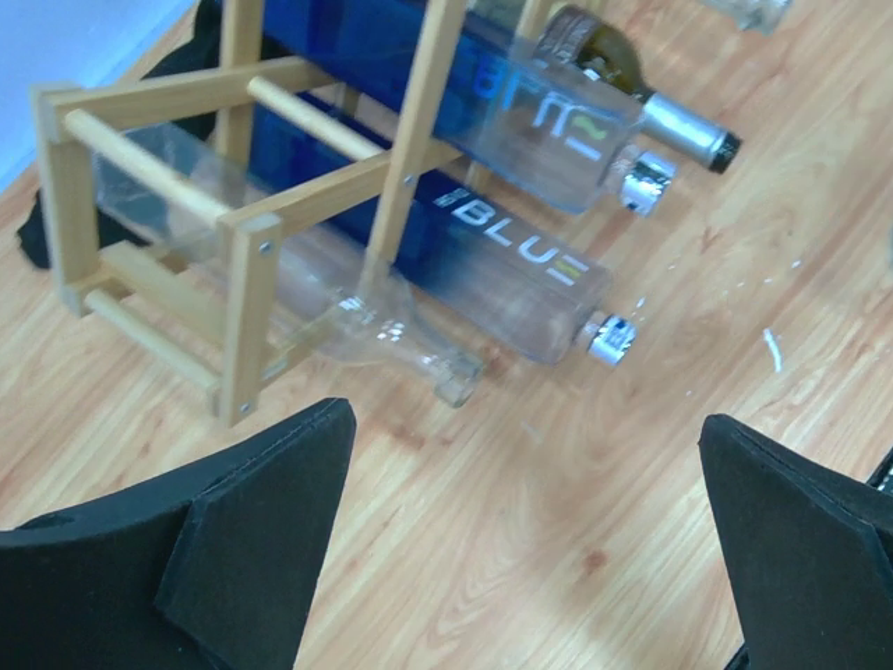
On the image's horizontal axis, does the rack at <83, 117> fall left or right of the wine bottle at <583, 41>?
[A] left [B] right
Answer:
A
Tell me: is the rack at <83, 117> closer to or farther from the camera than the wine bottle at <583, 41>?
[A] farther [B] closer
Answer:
B
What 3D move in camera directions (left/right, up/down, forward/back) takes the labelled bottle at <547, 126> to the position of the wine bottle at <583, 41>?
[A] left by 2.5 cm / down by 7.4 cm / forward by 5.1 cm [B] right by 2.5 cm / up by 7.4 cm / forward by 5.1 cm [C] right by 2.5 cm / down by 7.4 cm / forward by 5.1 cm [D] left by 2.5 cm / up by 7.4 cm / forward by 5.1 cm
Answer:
B
